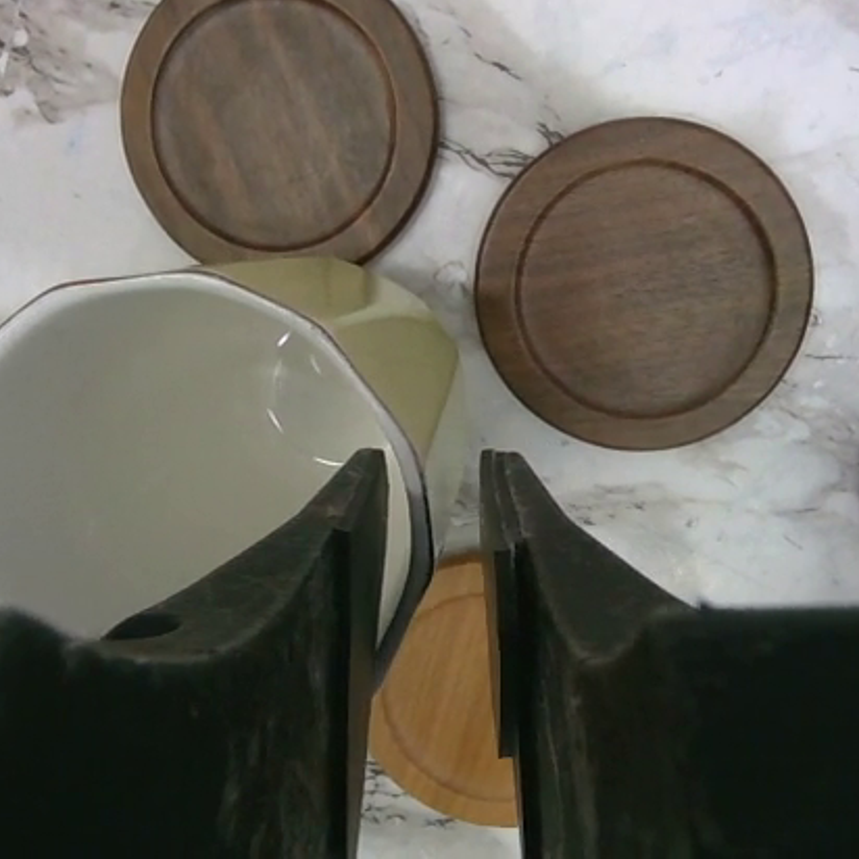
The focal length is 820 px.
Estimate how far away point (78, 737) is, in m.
0.034
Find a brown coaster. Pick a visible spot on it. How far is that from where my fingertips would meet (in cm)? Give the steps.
Where the fingertips would meet: pixel (433, 463), depth ≈ 14.9 cm
Brown coaster: pixel (280, 113), depth ≈ 22.4 cm
Forward = object depth - fingertip depth = 22.4 - 14.9 = 7.5 cm
Right of the fingertips ≈ -4.5 cm
Down from the fingertips ≈ -8.6 cm
Distance = √(forward² + right² + down²) = √(7.5² + (-4.5)² + (-8.6)²) = 12.3 cm
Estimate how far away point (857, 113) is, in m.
0.213
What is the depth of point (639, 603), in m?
0.079
